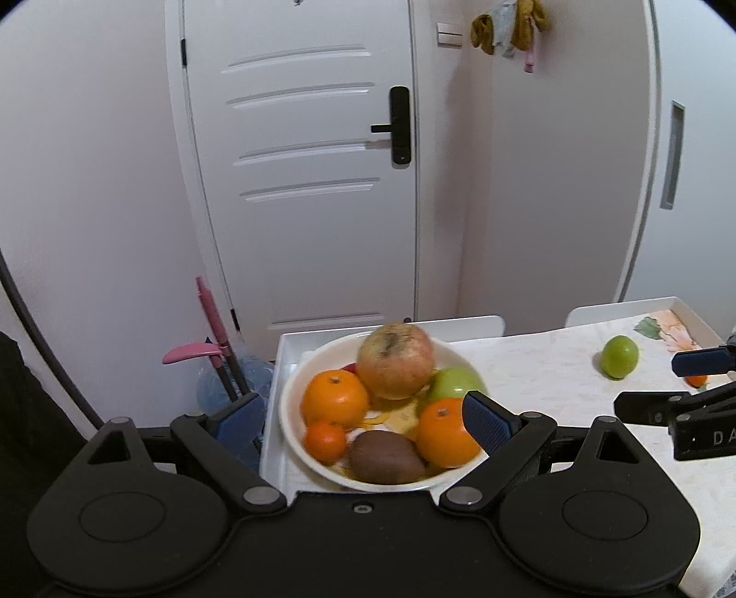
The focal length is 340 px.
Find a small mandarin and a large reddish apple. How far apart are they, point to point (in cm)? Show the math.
Small mandarin: at (325, 440), depth: about 25.6 cm
Large reddish apple: at (396, 361), depth: about 28.6 cm
Offset in the image plane: about 8.2 cm
Depth offset = 28.6 - 25.6 = 3.0 cm
Distance = sqrt(offset in the image plane^2 + depth offset^2) = sqrt(8.2^2 + 3.0^2) = 8.7 cm
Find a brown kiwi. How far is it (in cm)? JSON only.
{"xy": [385, 456], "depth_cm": 24.8}
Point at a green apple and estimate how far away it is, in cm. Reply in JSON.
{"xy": [453, 382], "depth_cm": 28.8}
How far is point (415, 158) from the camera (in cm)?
108.1
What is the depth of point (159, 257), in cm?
87.3
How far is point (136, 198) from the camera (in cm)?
73.0
